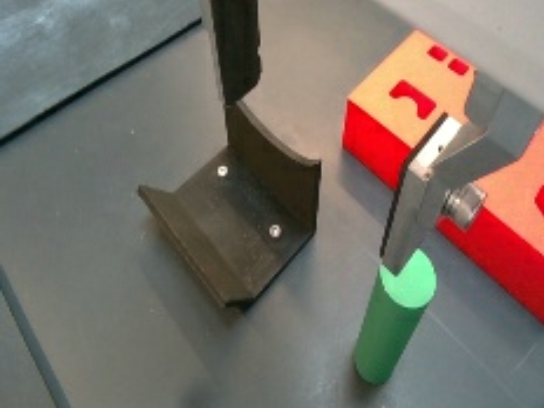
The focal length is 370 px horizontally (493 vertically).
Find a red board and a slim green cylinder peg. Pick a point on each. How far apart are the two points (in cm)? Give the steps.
Red board: at (535, 233), depth: about 28.8 cm
Slim green cylinder peg: at (397, 303), depth: about 20.5 cm
Gap in the image plane: about 13.7 cm
Depth gap = 28.8 - 20.5 = 8.3 cm
Straight-line distance = sqrt(gap in the image plane^2 + depth gap^2) = sqrt(13.7^2 + 8.3^2) = 16.0 cm
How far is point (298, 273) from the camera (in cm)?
32.6
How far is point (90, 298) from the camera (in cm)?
31.1
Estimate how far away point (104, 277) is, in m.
0.321
